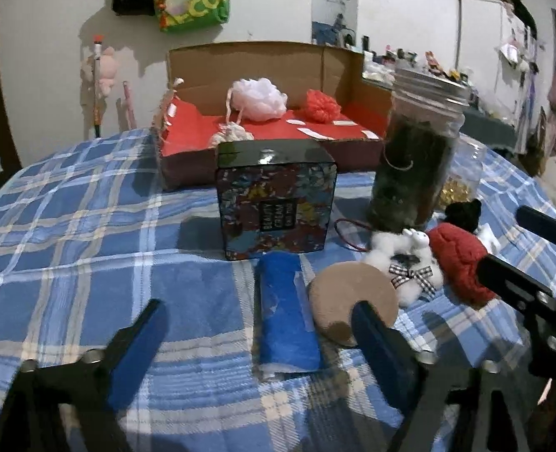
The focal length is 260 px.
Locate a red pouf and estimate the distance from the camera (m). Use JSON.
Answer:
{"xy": [323, 107], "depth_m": 0.398}

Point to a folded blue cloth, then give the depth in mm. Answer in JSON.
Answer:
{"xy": [287, 313], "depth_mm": 120}

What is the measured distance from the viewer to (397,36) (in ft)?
3.904

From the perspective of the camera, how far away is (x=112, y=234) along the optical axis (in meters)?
0.175

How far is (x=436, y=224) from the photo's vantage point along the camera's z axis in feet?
0.683

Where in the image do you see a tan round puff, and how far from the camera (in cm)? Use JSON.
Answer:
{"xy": [348, 297], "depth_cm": 13.8}

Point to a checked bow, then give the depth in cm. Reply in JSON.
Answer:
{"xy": [405, 273], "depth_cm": 14.9}

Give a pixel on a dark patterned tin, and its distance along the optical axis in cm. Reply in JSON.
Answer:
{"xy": [277, 201], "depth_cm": 14.6}

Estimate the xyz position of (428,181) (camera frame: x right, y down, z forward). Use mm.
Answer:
(107, -32, 158)

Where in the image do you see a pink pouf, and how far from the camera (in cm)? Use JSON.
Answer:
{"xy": [258, 98], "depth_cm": 35.5}

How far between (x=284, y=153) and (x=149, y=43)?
1252 mm

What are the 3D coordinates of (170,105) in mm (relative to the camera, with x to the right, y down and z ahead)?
(-157, -182, 332)

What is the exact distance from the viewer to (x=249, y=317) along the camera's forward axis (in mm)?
134

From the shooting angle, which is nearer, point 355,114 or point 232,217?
point 232,217

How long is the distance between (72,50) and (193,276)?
140.8 centimetres

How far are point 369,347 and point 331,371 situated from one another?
0.117 ft

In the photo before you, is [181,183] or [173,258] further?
[181,183]

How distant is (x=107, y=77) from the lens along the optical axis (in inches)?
32.92

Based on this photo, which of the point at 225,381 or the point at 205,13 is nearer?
the point at 225,381

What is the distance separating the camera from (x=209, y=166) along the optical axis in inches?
8.72

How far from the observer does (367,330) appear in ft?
0.297

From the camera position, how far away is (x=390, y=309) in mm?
134

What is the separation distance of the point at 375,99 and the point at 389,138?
31.4cm
